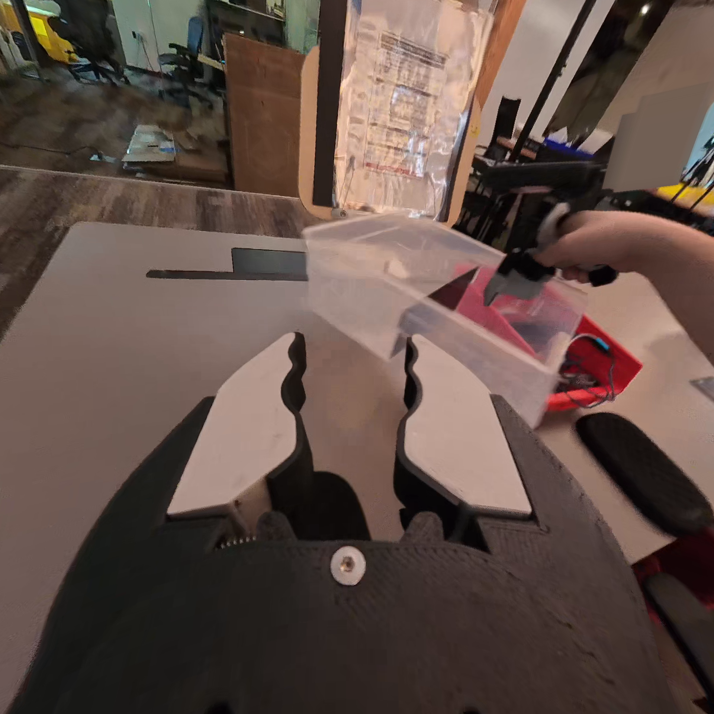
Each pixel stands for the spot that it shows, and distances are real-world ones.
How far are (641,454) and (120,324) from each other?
80.1 centimetres

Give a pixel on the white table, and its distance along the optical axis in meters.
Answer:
(135, 347), 0.404 meters

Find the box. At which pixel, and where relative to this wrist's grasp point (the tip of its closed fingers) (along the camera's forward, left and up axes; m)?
(386, 293), offset (0.150, -0.029, 0.053)

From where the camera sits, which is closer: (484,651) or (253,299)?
(484,651)

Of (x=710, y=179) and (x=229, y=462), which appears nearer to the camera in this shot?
(x=229, y=462)

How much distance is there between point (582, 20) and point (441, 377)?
2.374m

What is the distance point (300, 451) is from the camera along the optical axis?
74mm

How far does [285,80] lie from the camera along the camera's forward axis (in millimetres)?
2152

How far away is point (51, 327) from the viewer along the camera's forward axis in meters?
0.394

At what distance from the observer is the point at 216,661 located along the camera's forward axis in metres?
0.040

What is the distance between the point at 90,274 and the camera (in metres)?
0.477

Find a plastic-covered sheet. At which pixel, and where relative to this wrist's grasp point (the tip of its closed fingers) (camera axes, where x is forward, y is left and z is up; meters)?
(402, 116), offset (0.365, -0.077, 0.400)

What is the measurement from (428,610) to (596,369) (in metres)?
0.638

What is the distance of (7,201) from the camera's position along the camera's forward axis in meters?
1.765

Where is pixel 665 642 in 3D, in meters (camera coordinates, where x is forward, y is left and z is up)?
(0.912, -0.938, -0.869)

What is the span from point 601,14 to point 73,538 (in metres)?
7.000

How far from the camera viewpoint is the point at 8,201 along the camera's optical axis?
1774mm

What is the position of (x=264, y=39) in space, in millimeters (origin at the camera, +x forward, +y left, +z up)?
(4722, 1457, 5009)

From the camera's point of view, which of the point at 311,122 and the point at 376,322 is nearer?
the point at 376,322

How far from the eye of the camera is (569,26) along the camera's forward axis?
3989 mm
